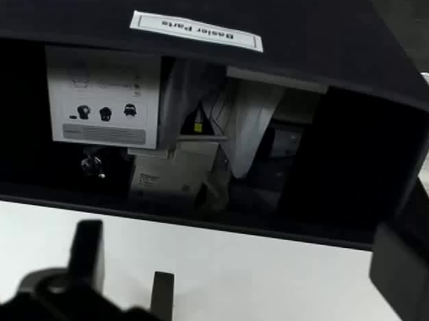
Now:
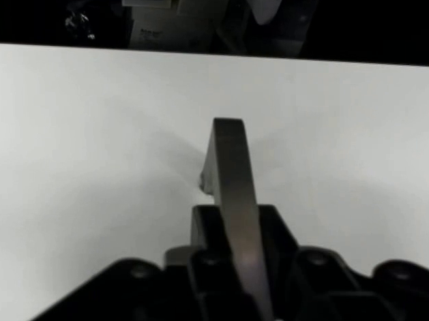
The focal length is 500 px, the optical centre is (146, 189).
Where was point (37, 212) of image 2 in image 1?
hidden
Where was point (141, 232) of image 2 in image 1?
hidden
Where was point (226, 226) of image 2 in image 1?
moved
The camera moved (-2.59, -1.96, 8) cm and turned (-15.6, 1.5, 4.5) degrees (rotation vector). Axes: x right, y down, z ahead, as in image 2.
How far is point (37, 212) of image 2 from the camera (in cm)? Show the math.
In image 1: hidden, so can't triangulate
Estimated depth ≈ 19.2 cm
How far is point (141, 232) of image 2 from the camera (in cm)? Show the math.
In image 1: hidden, so can't triangulate
Estimated depth ≈ 18.7 cm
